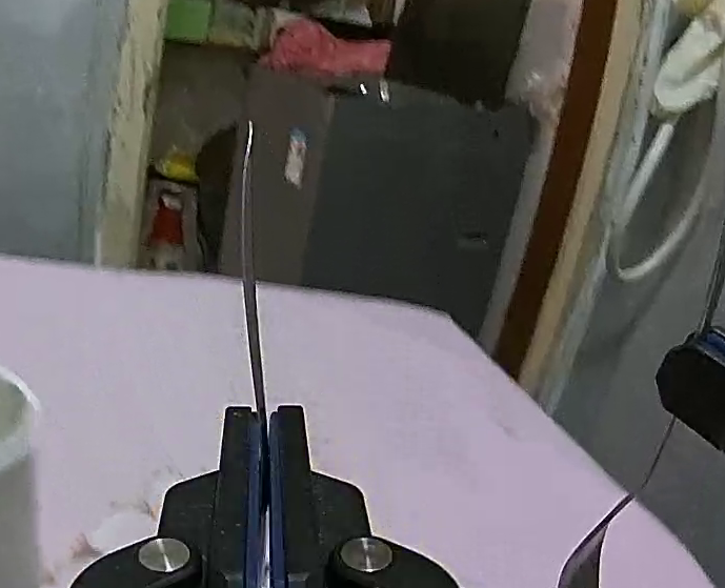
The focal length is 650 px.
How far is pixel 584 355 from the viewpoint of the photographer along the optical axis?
3.486 feet

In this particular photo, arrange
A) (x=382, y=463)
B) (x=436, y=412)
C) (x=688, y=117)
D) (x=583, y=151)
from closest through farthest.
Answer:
1. (x=382, y=463)
2. (x=436, y=412)
3. (x=688, y=117)
4. (x=583, y=151)

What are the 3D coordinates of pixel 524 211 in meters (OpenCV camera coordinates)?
(0.351, -0.171, 1.353)

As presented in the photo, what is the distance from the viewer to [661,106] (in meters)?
0.796

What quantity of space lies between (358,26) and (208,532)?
6.206ft

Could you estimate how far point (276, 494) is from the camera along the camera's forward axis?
0.316ft

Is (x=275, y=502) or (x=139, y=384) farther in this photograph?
(x=139, y=384)

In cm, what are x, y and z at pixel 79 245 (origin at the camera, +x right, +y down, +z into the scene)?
(-33.2, -5.6, 70.9)

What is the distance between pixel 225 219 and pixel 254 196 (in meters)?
0.249

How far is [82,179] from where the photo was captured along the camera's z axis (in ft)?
2.222

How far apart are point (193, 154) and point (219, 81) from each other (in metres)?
0.246

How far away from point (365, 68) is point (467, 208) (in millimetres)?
583

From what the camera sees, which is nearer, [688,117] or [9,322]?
[9,322]

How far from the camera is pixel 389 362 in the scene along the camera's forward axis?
48.1cm

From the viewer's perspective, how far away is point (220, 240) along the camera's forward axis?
5.457ft

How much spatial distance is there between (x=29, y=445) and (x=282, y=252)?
3.859 feet

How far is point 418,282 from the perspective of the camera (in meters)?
1.352

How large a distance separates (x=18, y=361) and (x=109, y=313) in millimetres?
90

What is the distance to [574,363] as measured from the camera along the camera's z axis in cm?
106.9

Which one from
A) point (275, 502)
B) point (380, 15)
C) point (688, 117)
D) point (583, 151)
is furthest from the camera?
point (380, 15)

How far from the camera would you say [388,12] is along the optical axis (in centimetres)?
186.2

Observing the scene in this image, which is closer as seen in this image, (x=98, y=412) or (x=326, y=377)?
(x=98, y=412)

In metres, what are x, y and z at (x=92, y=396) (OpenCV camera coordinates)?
(-0.155, 0.061, 0.349)
